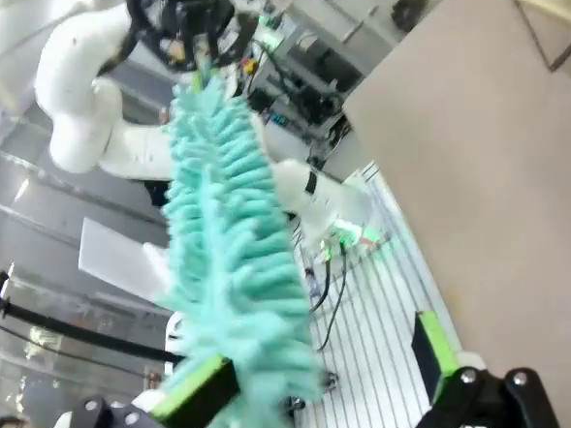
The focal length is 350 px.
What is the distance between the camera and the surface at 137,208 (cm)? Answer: 335.4 cm
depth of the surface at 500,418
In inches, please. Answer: 3.1 in
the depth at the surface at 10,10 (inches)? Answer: 72.4 in
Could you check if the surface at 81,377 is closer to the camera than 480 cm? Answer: Yes
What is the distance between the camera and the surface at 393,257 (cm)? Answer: 72.3 cm
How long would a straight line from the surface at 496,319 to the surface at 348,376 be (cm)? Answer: 40.2 cm
